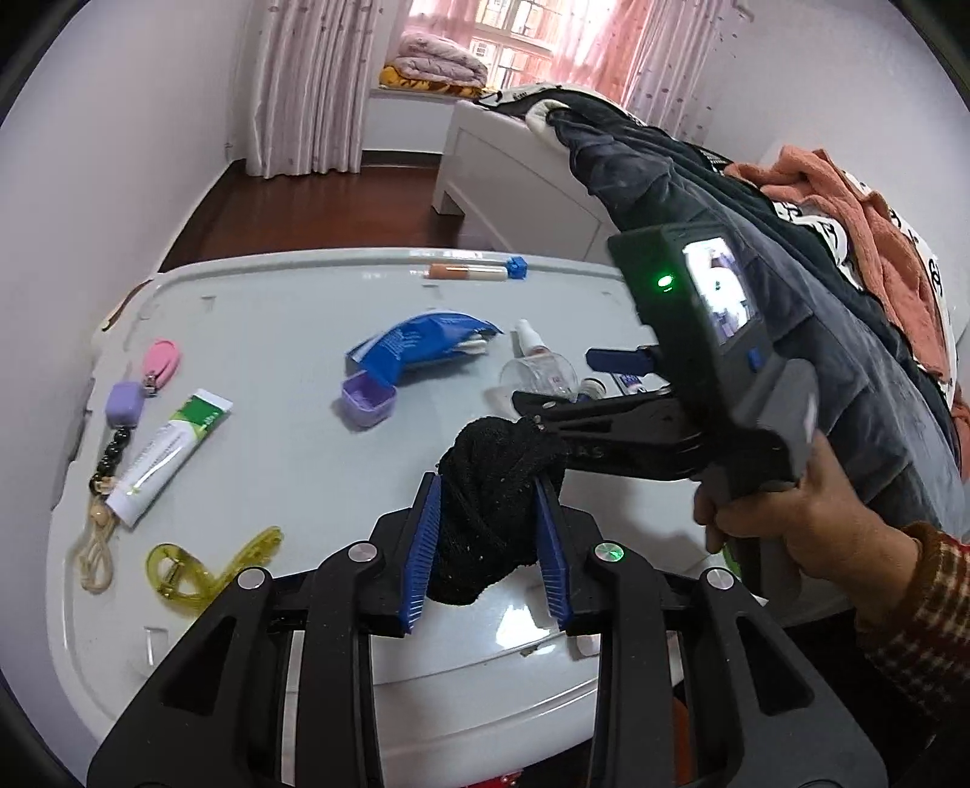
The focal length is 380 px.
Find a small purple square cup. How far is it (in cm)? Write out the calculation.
Pixel: (368, 400)
Endpoints: (353, 421), (377, 380)
Size in pixels = √((377 − 353)² + (421 − 380)²) = 48 px
True size ≈ 3.2 cm
Depth = focal length × true size / size in pixels = 380 × 3.2 / 48 = 25.3 cm
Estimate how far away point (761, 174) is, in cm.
78.6
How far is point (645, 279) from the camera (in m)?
0.125
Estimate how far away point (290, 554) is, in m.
0.170
